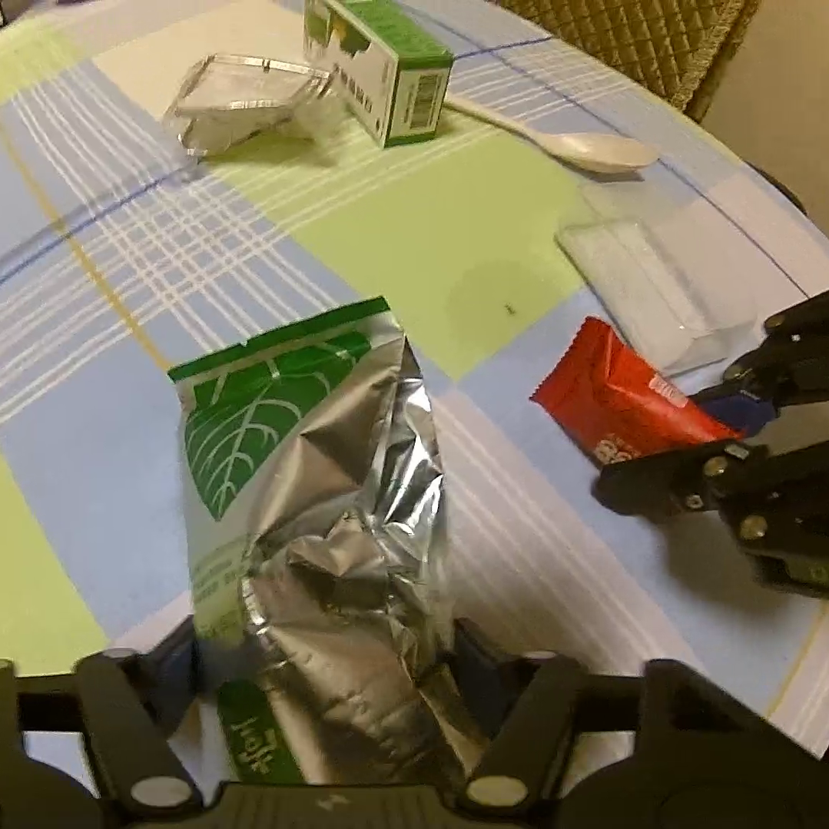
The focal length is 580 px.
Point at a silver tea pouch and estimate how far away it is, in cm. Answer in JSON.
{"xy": [313, 476], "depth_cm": 12.3}
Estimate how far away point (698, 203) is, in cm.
24.8
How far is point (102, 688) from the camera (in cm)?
8.2
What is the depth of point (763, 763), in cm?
5.3
